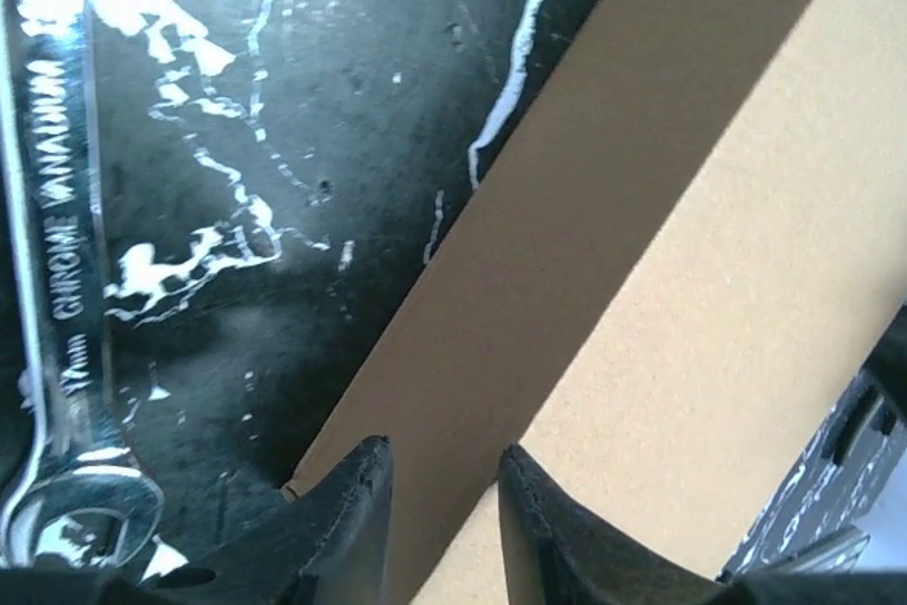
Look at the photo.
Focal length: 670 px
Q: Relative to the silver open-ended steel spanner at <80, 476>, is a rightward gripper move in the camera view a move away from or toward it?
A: Away from.
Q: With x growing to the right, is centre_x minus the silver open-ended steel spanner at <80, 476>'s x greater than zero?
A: Yes.
